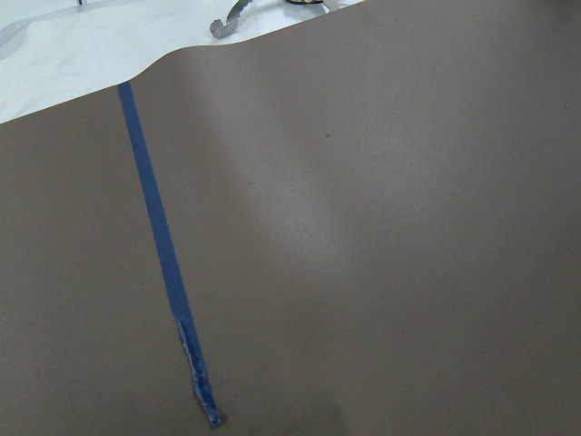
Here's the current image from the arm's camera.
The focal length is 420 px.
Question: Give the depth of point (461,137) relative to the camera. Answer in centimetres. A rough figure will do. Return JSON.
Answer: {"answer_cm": 27}

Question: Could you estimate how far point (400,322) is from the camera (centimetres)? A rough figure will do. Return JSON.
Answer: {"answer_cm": 22}

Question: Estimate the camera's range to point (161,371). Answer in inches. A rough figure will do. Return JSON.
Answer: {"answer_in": 9}

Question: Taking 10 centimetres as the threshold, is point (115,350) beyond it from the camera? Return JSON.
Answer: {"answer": true}

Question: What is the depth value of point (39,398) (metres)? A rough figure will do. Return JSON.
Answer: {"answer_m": 0.22}

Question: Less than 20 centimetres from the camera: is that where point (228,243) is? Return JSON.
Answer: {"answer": false}

